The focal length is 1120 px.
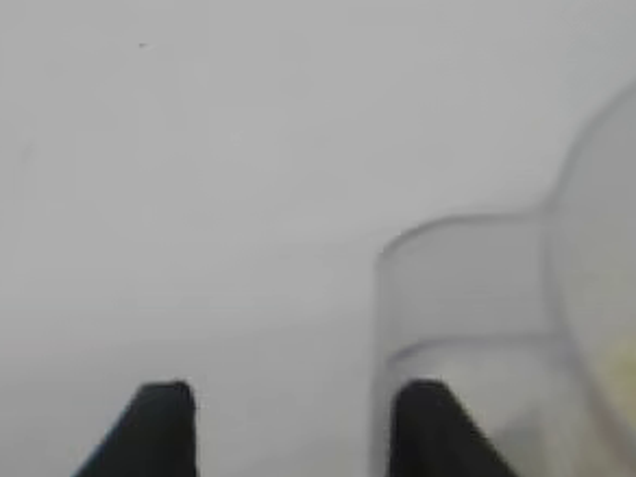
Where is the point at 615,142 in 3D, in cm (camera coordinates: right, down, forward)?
(6.1, -2.0, 23.1)

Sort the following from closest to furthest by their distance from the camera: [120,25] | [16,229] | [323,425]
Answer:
1. [323,425]
2. [16,229]
3. [120,25]

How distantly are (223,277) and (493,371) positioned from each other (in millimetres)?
53

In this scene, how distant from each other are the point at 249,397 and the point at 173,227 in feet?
0.147

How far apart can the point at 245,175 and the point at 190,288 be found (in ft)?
0.104

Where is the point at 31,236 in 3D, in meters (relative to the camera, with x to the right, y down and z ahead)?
(-0.057, 0.000, 0.222)

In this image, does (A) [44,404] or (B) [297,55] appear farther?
(B) [297,55]

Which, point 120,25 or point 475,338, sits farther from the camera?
point 120,25

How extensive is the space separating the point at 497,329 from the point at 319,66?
0.084 meters

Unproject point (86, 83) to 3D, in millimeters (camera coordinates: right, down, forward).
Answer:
(-53, -35, 255)

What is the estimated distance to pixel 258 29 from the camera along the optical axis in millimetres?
266

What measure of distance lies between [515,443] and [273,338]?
46mm

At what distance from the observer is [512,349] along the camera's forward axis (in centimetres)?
19.6

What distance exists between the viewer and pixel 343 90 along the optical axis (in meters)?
0.248

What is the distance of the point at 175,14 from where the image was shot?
10.71 inches

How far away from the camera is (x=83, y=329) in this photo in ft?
0.673

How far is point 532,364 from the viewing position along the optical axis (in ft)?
0.634

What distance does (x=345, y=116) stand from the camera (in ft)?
0.793

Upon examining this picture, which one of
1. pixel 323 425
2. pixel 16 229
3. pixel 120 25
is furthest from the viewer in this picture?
pixel 120 25

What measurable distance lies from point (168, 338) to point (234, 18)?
97mm

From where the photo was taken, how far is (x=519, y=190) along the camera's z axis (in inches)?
8.77

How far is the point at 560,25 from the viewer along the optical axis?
259 millimetres
